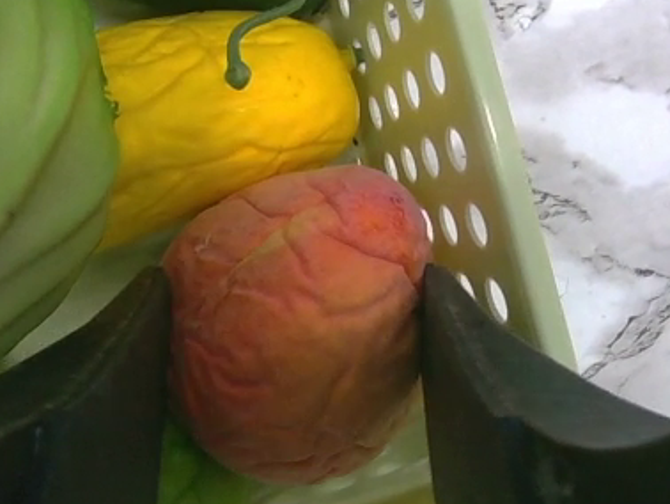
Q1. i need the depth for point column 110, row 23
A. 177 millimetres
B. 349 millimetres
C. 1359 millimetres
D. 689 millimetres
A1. A.

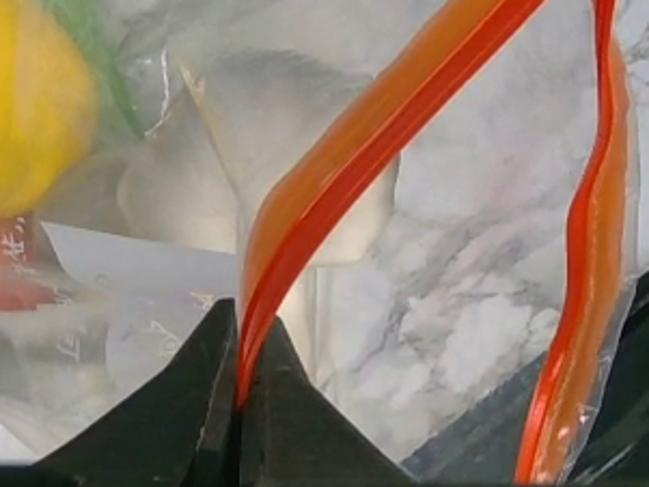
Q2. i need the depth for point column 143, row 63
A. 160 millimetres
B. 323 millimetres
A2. B.

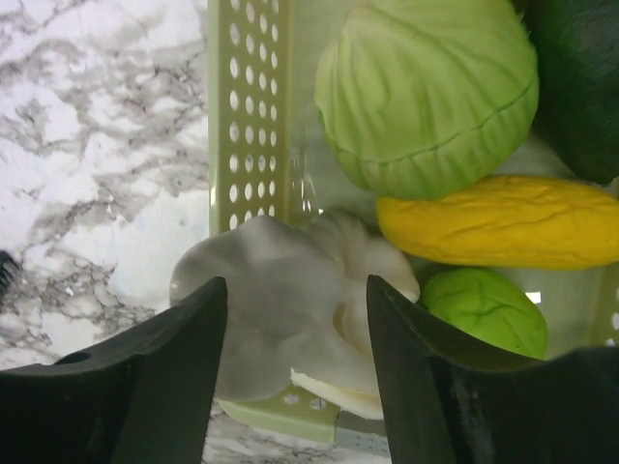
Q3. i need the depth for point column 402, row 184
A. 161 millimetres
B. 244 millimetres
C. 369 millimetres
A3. A.

